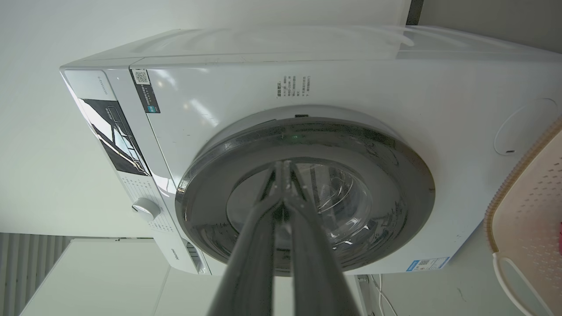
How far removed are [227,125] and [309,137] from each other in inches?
5.42

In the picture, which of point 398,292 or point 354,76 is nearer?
point 354,76

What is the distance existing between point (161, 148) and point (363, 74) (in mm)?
353

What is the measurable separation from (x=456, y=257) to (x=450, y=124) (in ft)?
1.793

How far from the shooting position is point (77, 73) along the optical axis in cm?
30.6

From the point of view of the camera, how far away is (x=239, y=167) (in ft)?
1.166

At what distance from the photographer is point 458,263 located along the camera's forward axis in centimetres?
65.7

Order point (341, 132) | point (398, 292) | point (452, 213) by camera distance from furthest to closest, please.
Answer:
1. point (398, 292)
2. point (452, 213)
3. point (341, 132)

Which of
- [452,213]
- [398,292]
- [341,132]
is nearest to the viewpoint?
[341,132]

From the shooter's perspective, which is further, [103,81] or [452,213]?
[452,213]

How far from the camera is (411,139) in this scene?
1.263ft

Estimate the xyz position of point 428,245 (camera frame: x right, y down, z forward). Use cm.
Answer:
(42.3, 25.5, 59.9)

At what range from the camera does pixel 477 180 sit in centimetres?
45.7

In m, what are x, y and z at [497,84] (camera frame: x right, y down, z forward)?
(0.356, -0.116, 0.335)

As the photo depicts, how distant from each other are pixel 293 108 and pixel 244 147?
0.094 m

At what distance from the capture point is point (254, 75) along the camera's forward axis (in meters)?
0.308

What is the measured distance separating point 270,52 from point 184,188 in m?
0.266

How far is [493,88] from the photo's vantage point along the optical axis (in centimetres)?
33.9

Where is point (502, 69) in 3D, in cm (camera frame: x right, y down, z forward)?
(35.2, -13.5, 32.2)

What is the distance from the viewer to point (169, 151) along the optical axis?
0.386 metres

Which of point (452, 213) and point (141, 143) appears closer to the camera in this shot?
point (141, 143)

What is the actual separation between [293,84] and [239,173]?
17.1cm

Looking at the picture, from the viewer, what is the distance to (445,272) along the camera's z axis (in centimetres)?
71.5
